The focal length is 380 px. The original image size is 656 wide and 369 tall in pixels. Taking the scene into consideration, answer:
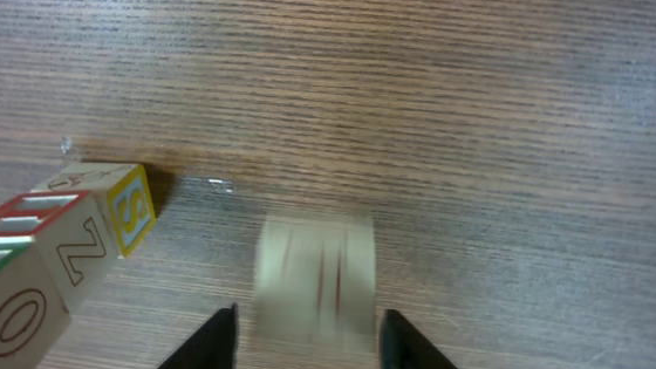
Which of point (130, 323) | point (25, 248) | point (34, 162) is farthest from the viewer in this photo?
point (130, 323)

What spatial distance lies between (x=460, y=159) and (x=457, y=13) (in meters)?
0.05

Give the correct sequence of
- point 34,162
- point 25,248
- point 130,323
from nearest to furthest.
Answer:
point 25,248, point 34,162, point 130,323

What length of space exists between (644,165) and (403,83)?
9.9 cm

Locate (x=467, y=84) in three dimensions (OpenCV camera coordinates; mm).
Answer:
(50, -36, 140)

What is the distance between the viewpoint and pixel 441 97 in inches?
5.60

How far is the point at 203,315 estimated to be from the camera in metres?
0.20

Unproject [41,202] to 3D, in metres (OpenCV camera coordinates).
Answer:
(-0.098, 0.006, 0.124)

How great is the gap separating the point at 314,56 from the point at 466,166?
73 millimetres

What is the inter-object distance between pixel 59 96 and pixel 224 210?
8.0 cm

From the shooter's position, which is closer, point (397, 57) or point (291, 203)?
point (397, 57)

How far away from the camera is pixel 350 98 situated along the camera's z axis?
14.3 cm

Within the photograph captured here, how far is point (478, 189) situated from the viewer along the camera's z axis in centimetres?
15.7

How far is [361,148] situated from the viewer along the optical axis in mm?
152

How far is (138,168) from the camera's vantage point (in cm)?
15.5

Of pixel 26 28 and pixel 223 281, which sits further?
pixel 223 281

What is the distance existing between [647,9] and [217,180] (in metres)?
0.16

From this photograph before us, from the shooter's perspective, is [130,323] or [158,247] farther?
[130,323]

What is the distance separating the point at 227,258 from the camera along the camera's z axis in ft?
0.58

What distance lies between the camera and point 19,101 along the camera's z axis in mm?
148

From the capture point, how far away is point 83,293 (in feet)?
0.40

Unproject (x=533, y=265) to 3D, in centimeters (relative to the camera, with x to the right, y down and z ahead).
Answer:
(9.1, 3.6, 17.3)

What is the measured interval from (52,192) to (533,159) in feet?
0.59
